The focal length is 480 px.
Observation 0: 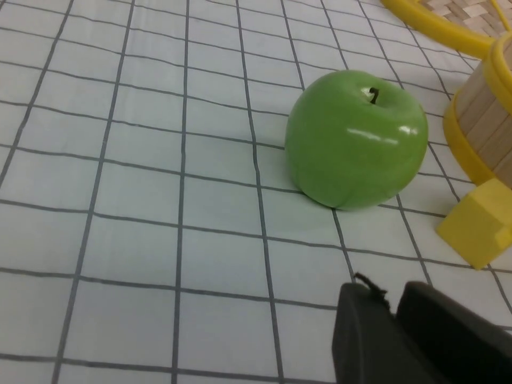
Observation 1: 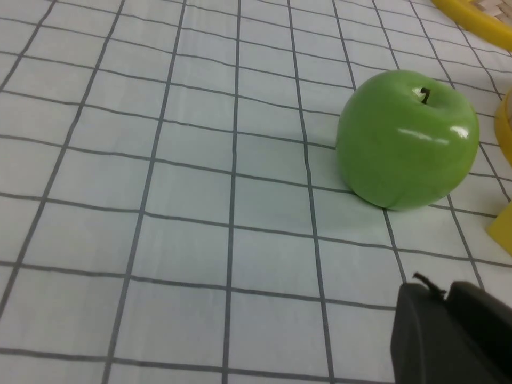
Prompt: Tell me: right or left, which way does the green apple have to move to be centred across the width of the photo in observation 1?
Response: Left

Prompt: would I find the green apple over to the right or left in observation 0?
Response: Right

